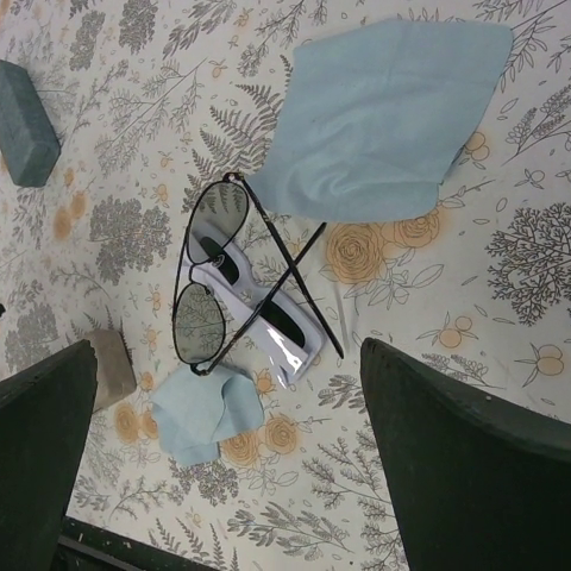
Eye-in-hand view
After a 40 cm push forward along its pointing axis, is the end effector still shy of the light blue cloth at pixel [387, 98]? No.
Figure out whether the light blue cloth at pixel [387, 98] lies left or right of the hand. Right.
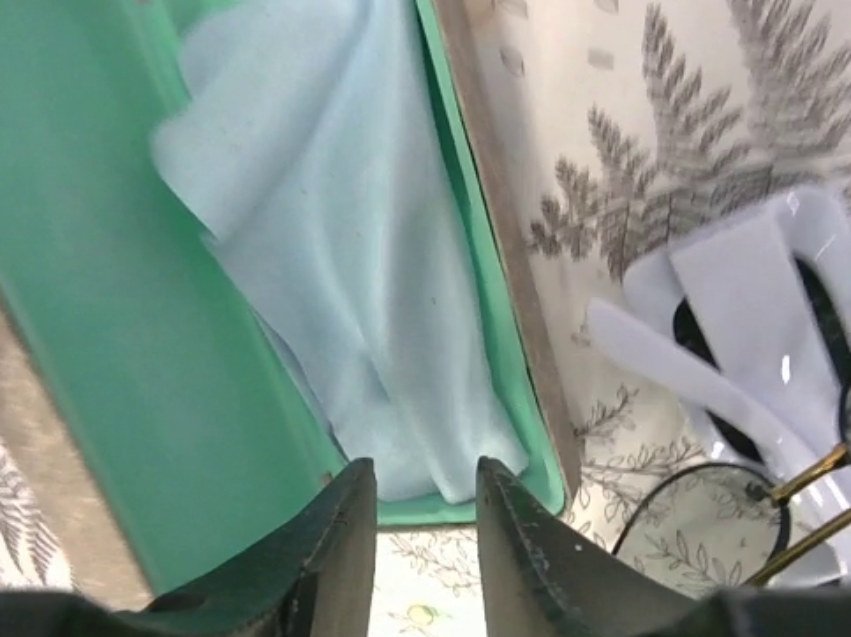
After a 13 cm push forward along its pointing axis, is the end effector still shy of the light blue soft cloth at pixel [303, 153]? No.
Figure out whether the light blue soft cloth lies left or right of the hand. Left.
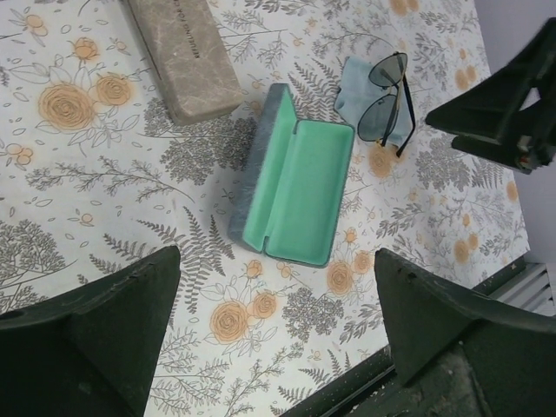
After a 50 cm push forward along its pointing axis, is the end effector still shy of the light blue cloth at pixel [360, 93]? No.
Figure out whether the light blue cloth lies left or right of the hand. Right.
